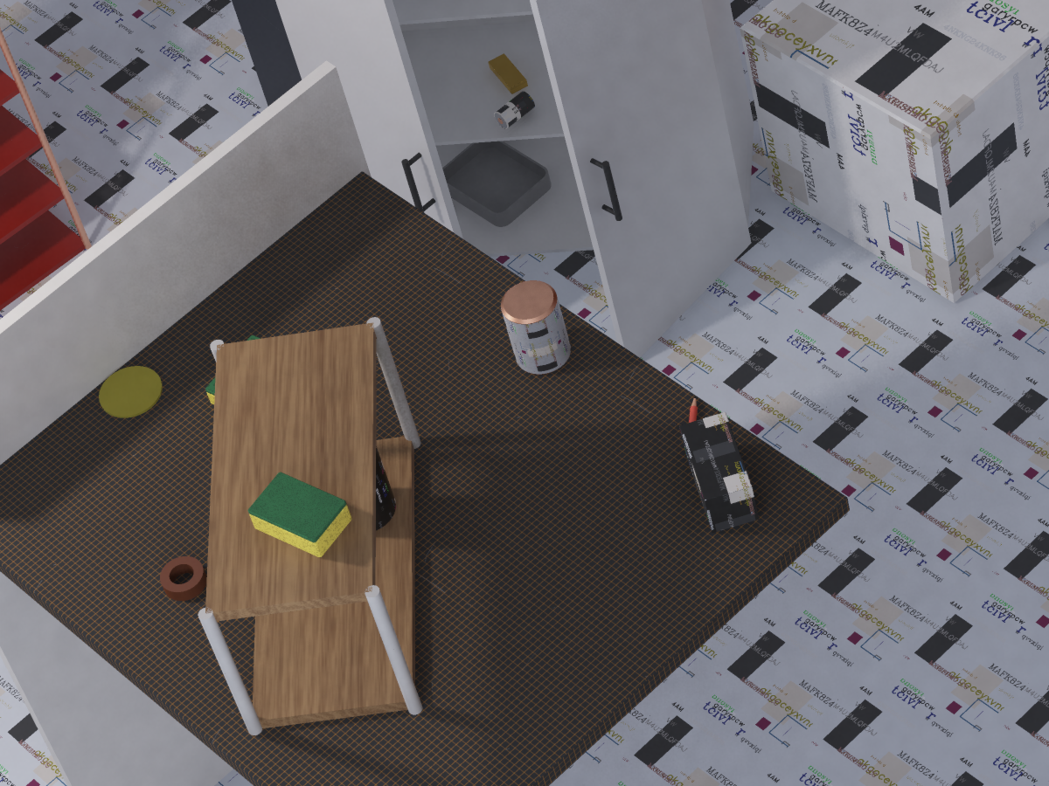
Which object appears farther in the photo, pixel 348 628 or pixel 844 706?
pixel 844 706

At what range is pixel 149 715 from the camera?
5171 mm

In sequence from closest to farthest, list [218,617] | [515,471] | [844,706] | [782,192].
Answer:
[218,617] < [515,471] < [844,706] < [782,192]

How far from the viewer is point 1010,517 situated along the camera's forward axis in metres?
5.413

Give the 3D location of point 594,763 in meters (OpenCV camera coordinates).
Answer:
(0.105, 0.553, 5.265)

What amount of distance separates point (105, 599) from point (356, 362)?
46.8 centimetres

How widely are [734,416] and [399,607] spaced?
1.372 m

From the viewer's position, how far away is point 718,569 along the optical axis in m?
4.348

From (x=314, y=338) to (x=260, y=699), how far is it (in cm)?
45.2

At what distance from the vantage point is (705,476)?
435.8cm

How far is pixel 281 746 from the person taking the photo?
14.110 ft

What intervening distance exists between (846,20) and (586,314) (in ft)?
2.167

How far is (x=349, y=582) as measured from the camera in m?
4.132

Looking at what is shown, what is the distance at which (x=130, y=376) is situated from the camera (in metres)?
4.732

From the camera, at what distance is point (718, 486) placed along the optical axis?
4.345 meters

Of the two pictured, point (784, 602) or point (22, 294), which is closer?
point (784, 602)

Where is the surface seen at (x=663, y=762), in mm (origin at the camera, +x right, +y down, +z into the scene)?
(206, 549, 5243)

